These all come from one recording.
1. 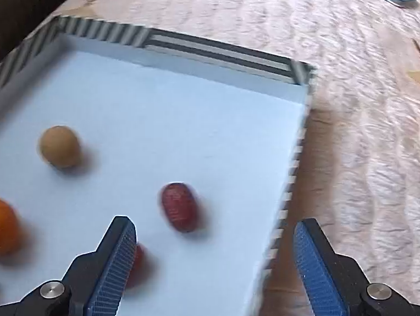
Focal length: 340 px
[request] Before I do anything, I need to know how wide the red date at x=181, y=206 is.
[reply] about 1.9 centimetres
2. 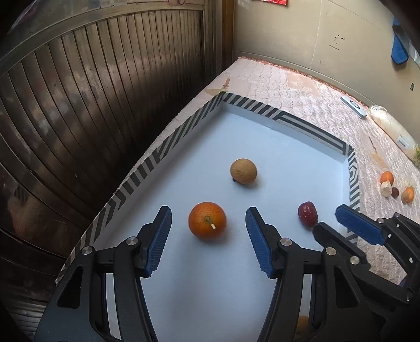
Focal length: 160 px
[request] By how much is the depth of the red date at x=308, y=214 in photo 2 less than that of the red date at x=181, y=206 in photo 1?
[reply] 3.8 centimetres
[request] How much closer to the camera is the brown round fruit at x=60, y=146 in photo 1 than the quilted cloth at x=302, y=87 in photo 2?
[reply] 15.6 centimetres
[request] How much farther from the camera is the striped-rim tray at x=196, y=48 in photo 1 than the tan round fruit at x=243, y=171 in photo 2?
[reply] 8.9 centimetres
